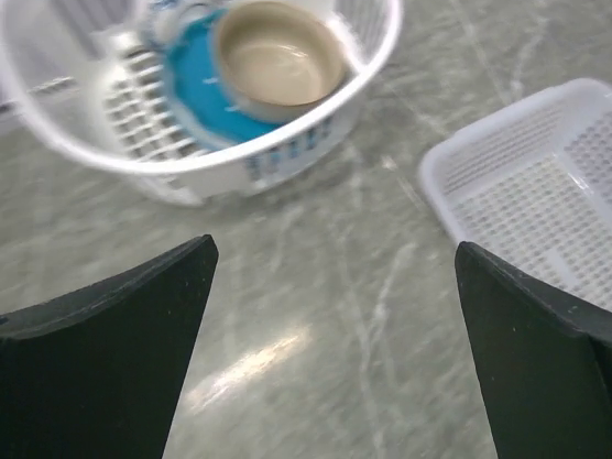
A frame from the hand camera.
Does the beige bowl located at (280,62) lie left or right of the jaws? Use a full sentence.
The beige bowl is positioned to the gripper's left.

